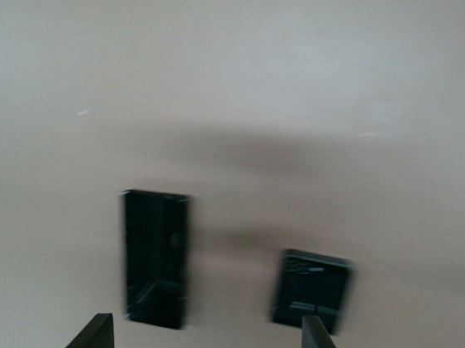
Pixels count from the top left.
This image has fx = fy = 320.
How far is the small black phone located at column 311, row 291 displaced sideways from the gripper fingers?
a: left by 9.4 cm b: right by 9.4 cm
b: right by 9.4 cm
how far is the small black phone located at column 311, row 291 in front of gripper along the direction its pointing
a: 9.8 cm b: 15.6 cm c: 24.9 cm
b: 15.6 cm
